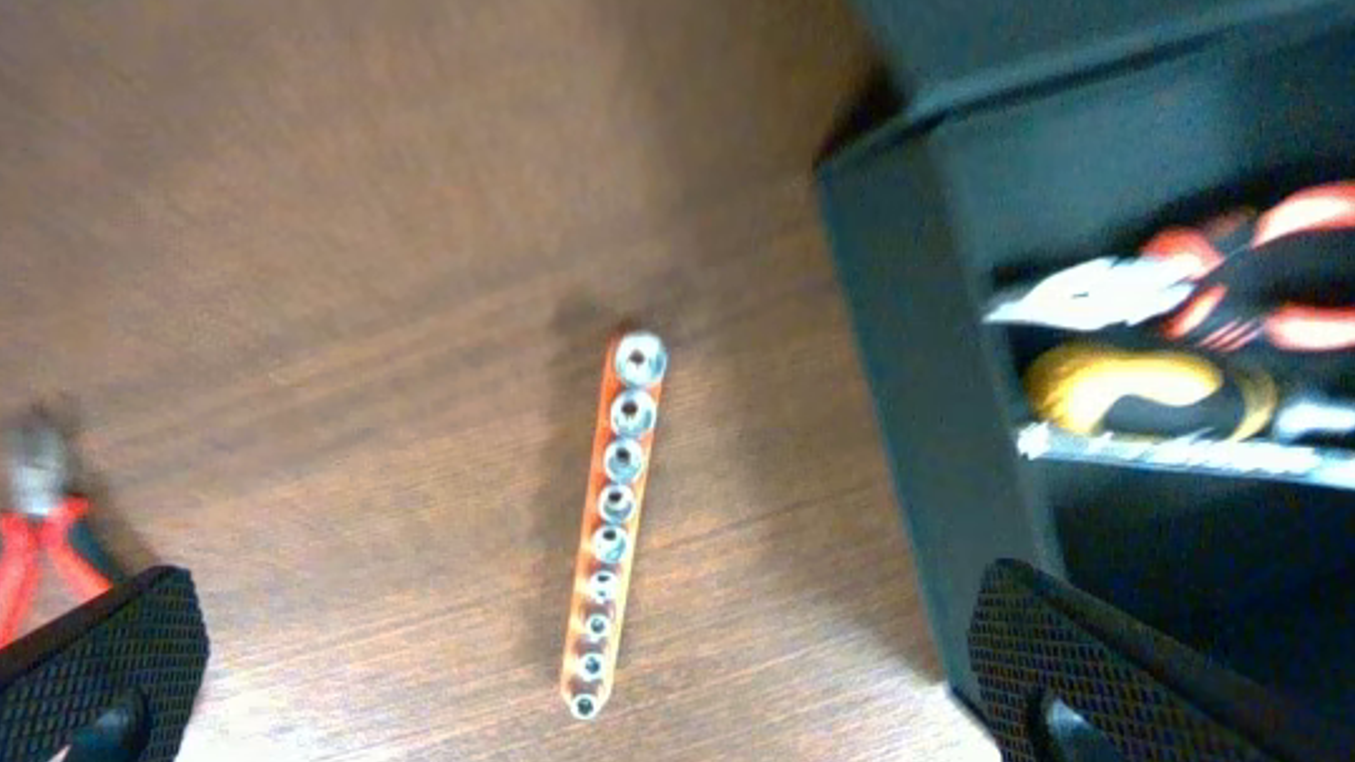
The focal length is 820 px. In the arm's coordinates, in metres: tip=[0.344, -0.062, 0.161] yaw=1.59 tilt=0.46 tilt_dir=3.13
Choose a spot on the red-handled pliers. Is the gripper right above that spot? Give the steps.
Red-handled pliers: at (41, 521)
Spot straight below the gripper: (582, 425)
Error right in the image ≈ -0.167 m
Error up in the image ≈ -0.030 m
Image right, in the arm's axes = (cos(yaw), sin(yaw)) = (cos(1.59), sin(1.59)) = (-0.019, 1.000)
Image up, in the arm's axes = (-sin(yaw), cos(yaw)) = (-1.000, -0.019)
Move = error right · image right + error up · image up = -0.167 · (-0.019, 1.000) + (-0.030) · (-1.000, -0.019) = (0.033, -0.166) m
Target = tip + move = (0.344, -0.062) + (0.033, -0.166) = (0.377, -0.228) m
Length of the move = √(0.033² + (-0.166)²) = 0.169 m
Lined up (within 0.02 m)? 0.169 ≥ 0.02, so no
